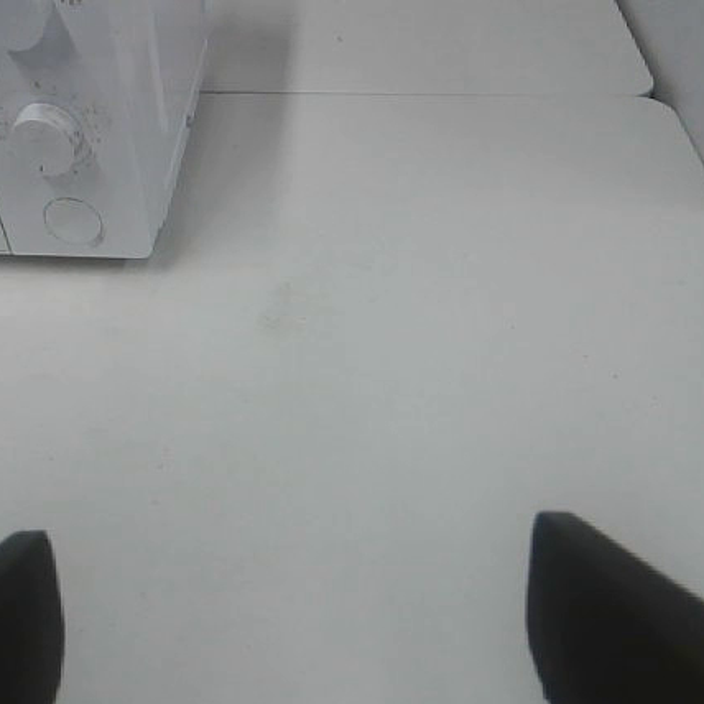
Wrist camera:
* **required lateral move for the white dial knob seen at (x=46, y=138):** Left
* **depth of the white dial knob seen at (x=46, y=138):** 17.9 inches
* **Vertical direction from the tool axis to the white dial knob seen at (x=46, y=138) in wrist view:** Up
